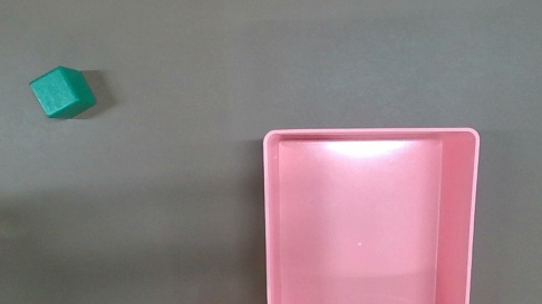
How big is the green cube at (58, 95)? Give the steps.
True span ~ 6.4 cm
Edges: (41, 105), (85, 80)
Apparent span = sqrt((85 - 41)**2 + (105 - 80)**2) = 51 px
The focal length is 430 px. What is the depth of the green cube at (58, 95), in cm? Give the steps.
Distance = focal length * true span / apparent span = 430 * 6.4 / 51 = 54.0 cm
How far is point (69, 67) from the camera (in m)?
0.58
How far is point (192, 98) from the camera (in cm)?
58.1
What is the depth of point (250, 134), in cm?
58.4
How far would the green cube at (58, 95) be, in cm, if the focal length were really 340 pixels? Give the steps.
Distance = focal length * true span / apparent span = 340 * 6.4 / 51 = 42.7 cm
